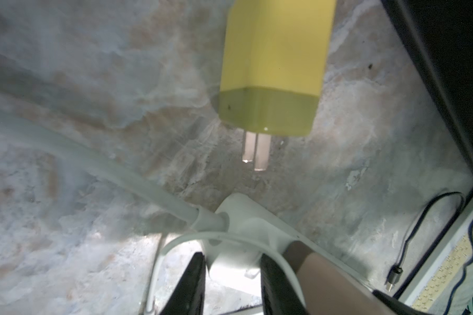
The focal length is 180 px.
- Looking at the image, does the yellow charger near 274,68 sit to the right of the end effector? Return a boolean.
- True
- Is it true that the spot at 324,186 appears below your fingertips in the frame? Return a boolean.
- False
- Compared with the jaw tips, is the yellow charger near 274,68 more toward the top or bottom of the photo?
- Top
